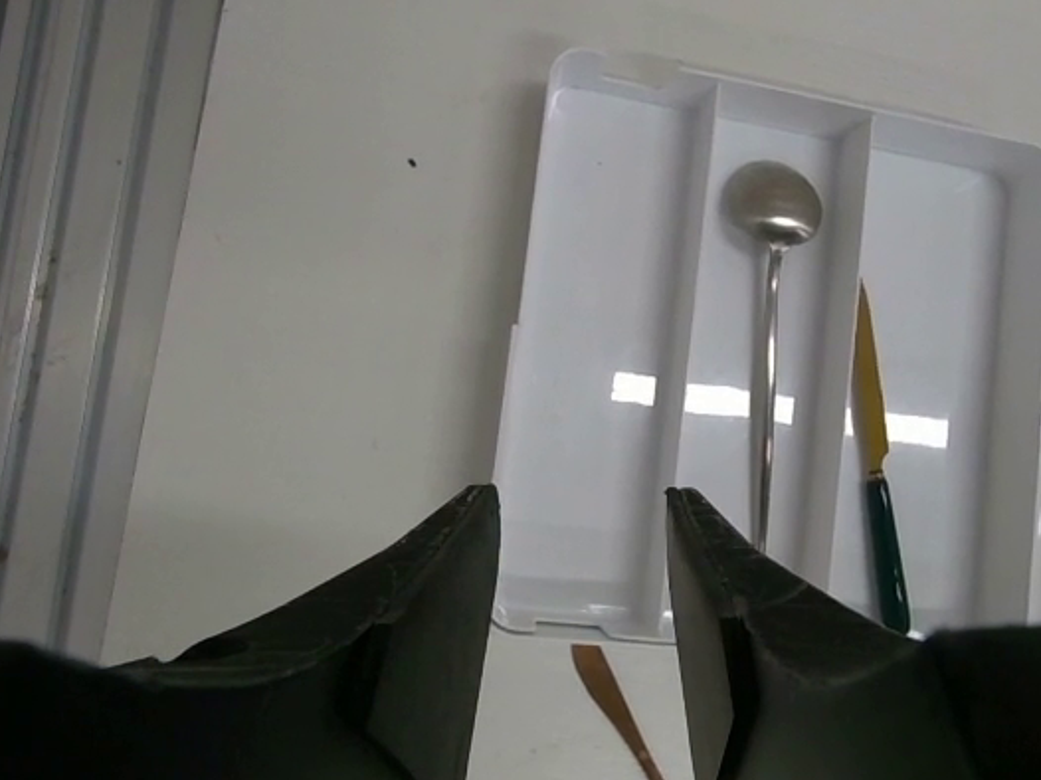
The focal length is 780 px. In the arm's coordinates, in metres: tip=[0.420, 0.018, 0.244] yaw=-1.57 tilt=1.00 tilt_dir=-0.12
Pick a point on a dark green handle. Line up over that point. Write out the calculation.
Dark green handle: at (889, 575)
Spot straight below the gripper: (510, 497)
Gap right in the picture: about 0.190 m
Gap up in the picture: about -0.040 m
Picture right, in the arm's axes = (cos(yaw), sin(yaw)) = (cos(-1.57), sin(-1.57)) = (0.001, -1.000)
Picture up, in the arm's axes = (-sin(yaw), cos(yaw)) = (1.000, 0.001)
Move = gap right * picture right + gap up * picture up = 0.190 * (0.001, -1.000) + (-0.040) * (1.000, 0.001) = (-0.040, -0.190) m
Goal = tip + move = (0.420, 0.018) + (-0.040, -0.190) = (0.380, -0.172) m
Length of the move = sqrt((-0.040)^2 + (-0.190)^2) = 0.194 m
Lined up before the move (within 0.02 m)? 0.194 >= 0.02, so no
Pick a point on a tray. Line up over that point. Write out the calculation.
Tray: at (626, 406)
Spot straight below the gripper: (510, 497)
Gap right in the picture: about 0.055 m
Gap up in the picture: about 0.044 m
Picture right, in the arm's axes = (cos(yaw), sin(yaw)) = (cos(-1.57), sin(-1.57)) = (0.001, -1.000)
Picture up, in the arm's axes = (-sin(yaw), cos(yaw)) = (1.000, 0.001)
Move = gap right * picture right + gap up * picture up = 0.055 * (0.001, -1.000) + 0.044 * (1.000, 0.001) = (0.044, -0.055) m
Goal = tip + move = (0.420, 0.018) + (0.044, -0.055) = (0.464, -0.037) m
Length of the move = sqrt(0.044^2 + (-0.055)^2) = 0.070 m
Lined up before the move (within 0.02 m)? 0.070 >= 0.02, so no
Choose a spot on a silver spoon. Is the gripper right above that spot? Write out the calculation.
Silver spoon: at (770, 198)
Spot straight below the gripper: (510, 497)
Gap right in the picture: about 0.127 m
Gap up in the picture: about 0.149 m
Picture right, in the arm's axes = (cos(yaw), sin(yaw)) = (cos(-1.57), sin(-1.57)) = (0.001, -1.000)
Picture up, in the arm's axes = (-sin(yaw), cos(yaw)) = (1.000, 0.001)
Move = gap right * picture right + gap up * picture up = 0.127 * (0.001, -1.000) + 0.149 * (1.000, 0.001) = (0.149, -0.127) m
Goal = tip + move = (0.420, 0.018) + (0.149, -0.127) = (0.569, -0.109) m
Length of the move = sqrt(0.149^2 + (-0.127)^2) = 0.196 m
Lined up (within 0.02 m)? 0.196 >= 0.02, so no
